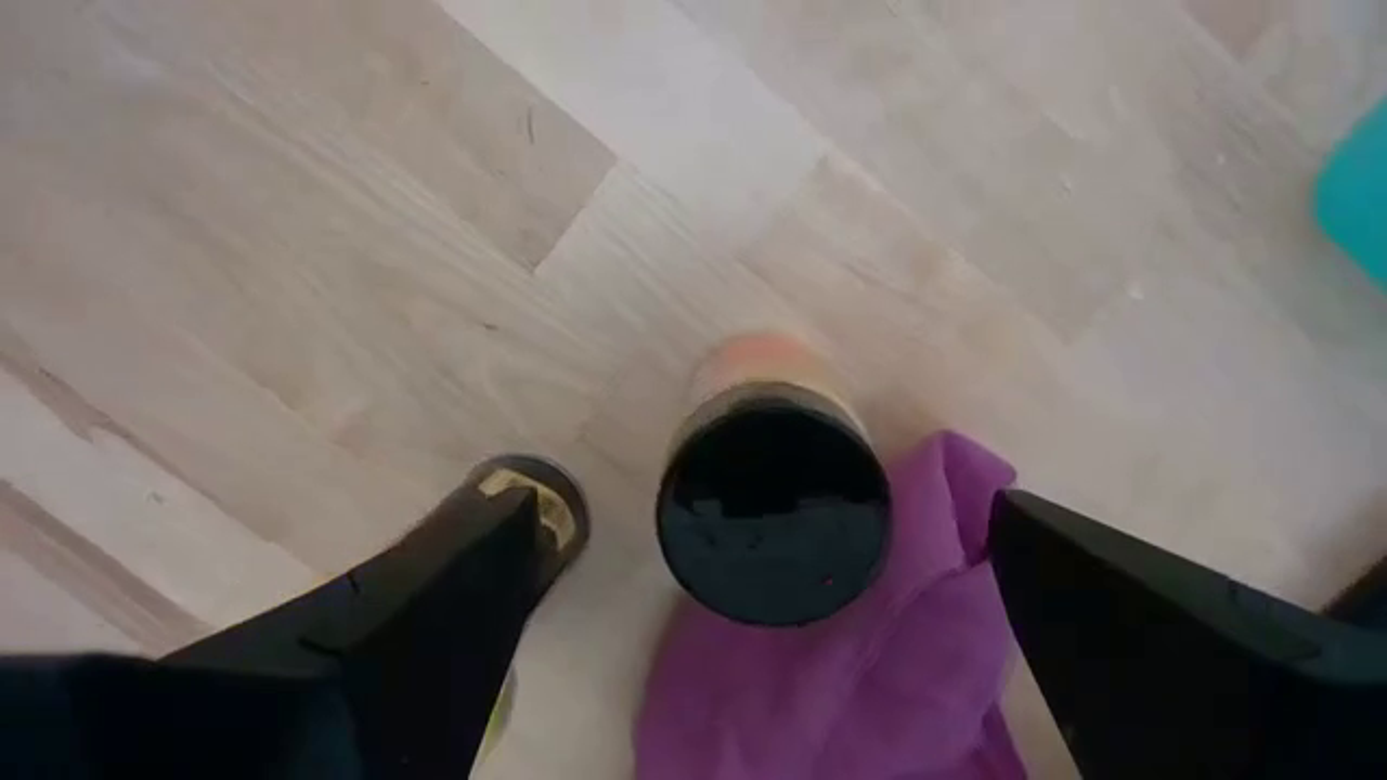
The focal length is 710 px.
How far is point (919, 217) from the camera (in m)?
0.225
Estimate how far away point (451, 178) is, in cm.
22.9
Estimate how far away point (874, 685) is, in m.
0.198
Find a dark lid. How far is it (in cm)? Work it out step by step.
Location: (772, 512)
Edges: (663, 490), (888, 535)
Size in the image = √((888 - 663)² + (535 - 490)²) = 229 px
Actual size ≈ 4.1 cm
Distance = focal length · actual size / size in the image = 710 · 4.1 / 229 = 12.7 cm
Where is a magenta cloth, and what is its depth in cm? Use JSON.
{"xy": [850, 696], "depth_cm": 20.1}
